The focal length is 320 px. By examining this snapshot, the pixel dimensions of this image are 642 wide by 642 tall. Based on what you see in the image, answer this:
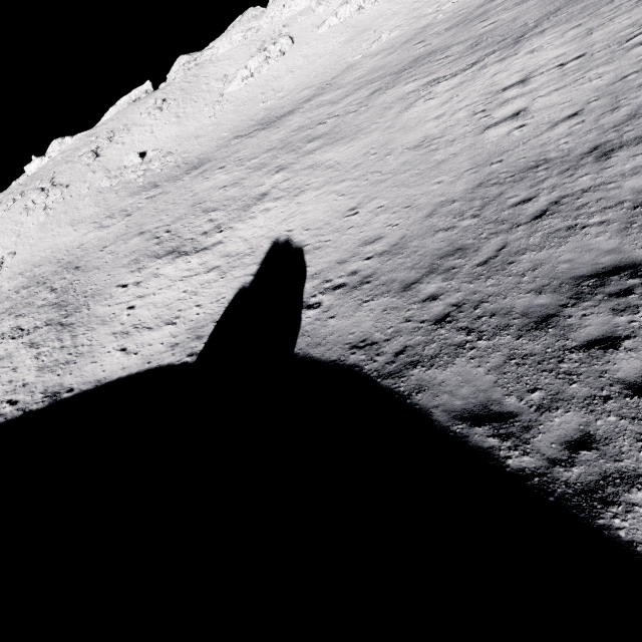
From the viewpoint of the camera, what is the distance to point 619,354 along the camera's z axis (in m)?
5.43

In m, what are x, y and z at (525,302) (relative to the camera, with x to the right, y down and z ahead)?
(4.64, -0.42, 7.29)

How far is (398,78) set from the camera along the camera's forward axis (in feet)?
84.6

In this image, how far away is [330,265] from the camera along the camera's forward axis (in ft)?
46.0

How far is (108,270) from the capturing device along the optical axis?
25234 mm

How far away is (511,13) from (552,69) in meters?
15.6

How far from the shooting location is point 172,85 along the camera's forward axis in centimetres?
5516

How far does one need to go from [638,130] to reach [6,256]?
57037 mm

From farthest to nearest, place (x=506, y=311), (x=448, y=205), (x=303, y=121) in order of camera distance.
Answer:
(x=303, y=121)
(x=448, y=205)
(x=506, y=311)

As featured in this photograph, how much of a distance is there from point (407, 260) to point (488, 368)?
5605 mm

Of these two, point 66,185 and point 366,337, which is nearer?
point 366,337

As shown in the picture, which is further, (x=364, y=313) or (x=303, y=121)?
(x=303, y=121)

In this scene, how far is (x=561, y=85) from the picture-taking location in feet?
42.1

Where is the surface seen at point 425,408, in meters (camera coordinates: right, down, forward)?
(2.23, 1.86, 6.82)

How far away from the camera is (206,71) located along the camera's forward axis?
5412 centimetres

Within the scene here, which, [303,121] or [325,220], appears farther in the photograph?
[303,121]

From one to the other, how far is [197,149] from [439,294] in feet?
143

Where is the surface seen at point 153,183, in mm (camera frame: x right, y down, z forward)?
(-20341, -16798, 39094)

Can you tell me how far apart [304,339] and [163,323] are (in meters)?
10.2

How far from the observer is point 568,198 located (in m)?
8.76

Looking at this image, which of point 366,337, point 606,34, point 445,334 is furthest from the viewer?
point 606,34

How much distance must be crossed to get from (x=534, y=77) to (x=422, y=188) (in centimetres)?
740

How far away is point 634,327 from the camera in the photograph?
5.59 metres
